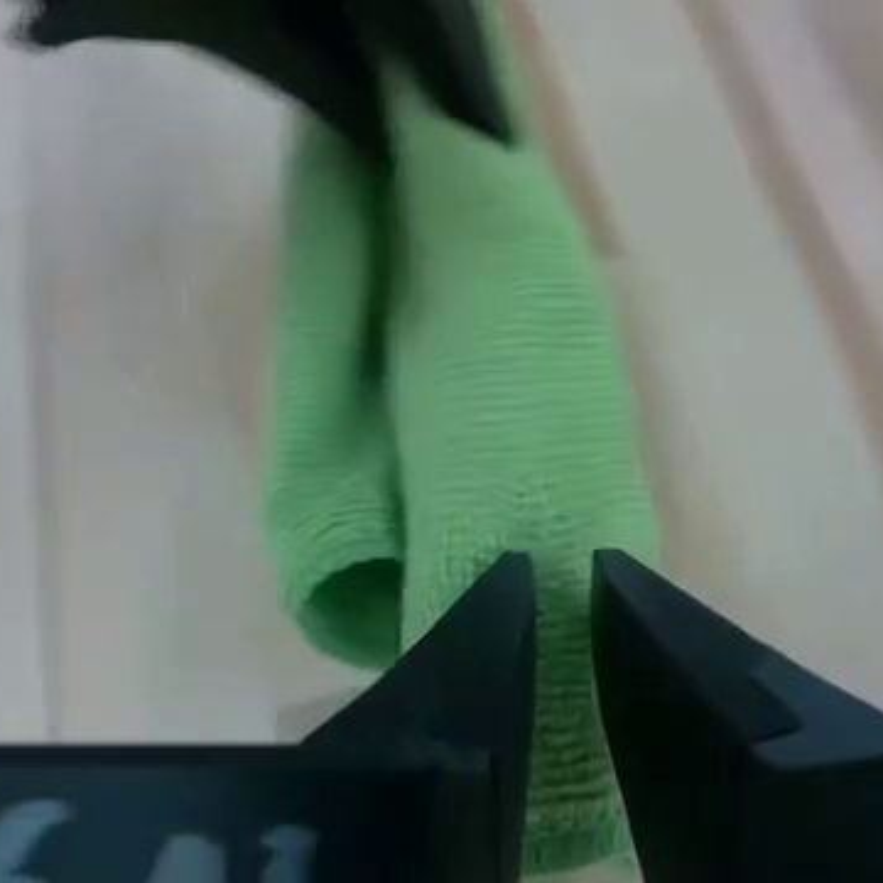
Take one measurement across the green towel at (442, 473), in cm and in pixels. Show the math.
Physical size ≈ 6.2 cm
Endpoints: (270, 460), (644, 489)
Apparent size = √((644 − 270)² + (489 − 460)²) = 375 px
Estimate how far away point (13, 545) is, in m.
0.165
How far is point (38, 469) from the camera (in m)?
0.171
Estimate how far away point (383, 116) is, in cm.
14.7
